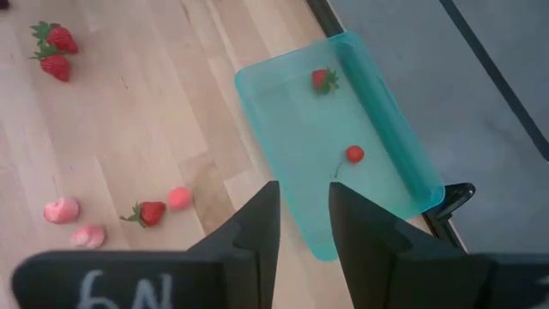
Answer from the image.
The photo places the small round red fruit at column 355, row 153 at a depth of 397 millimeters.
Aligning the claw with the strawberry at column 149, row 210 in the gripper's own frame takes 163 millimeters left and 130 millimeters down.
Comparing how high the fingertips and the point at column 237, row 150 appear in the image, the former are lower.
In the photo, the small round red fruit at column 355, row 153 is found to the right of the gripper.
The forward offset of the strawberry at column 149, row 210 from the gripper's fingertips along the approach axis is 199 millimeters.
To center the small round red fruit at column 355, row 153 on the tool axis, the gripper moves 105 millimeters right and 84 millimeters down.
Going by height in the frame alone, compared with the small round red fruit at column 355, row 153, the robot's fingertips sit lower.
